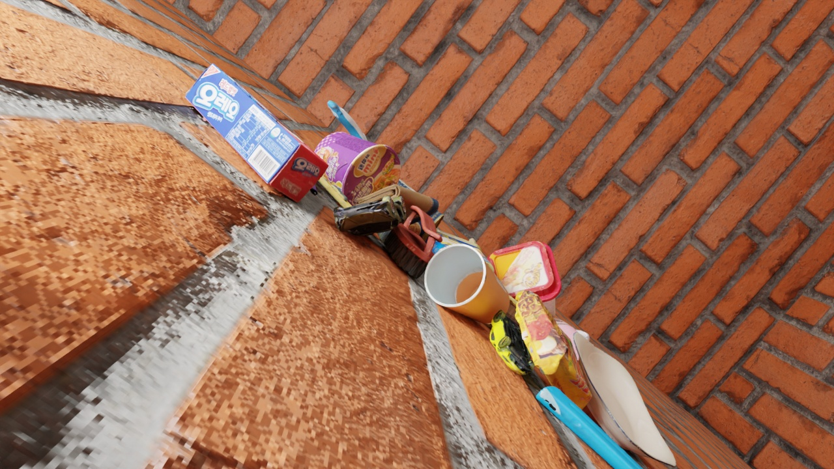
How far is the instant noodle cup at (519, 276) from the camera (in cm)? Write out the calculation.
Opposite edges: (548, 246), (548, 310)
Real size: about 11.1 cm
Apparent size = 310 - 246 = 64 px
Focal length: about 600 px
Depth = focal length * real size / apparent size = 600 * 11.1 / 64 = 104.1 cm
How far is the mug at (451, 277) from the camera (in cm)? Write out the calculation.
Opposite edges: (440, 249), (488, 324)
Real size: about 11.2 cm
Apparent size = sqrt((488 - 440)^2 + (324 - 249)^2) = 89 px
Depth = focal length * real size / apparent size = 600 * 11.2 / 89 = 75.5 cm
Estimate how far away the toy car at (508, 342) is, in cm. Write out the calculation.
Opposite edges: (499, 310), (523, 375)
Real size: about 8.0 cm
Apparent size = sqrt((523 - 499)^2 + (375 - 310)^2) = 69 px
Depth = focal length * real size / apparent size = 600 * 8.0 / 69 = 69.6 cm
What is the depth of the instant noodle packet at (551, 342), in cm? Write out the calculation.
Opposite edges: (529, 290), (581, 409)
Real size: about 15.0 cm
Apparent size = sqrt((581 - 529)^2 + (409 - 290)^2) = 130 px
Depth = focal length * real size / apparent size = 600 * 15.0 / 130 = 69.2 cm
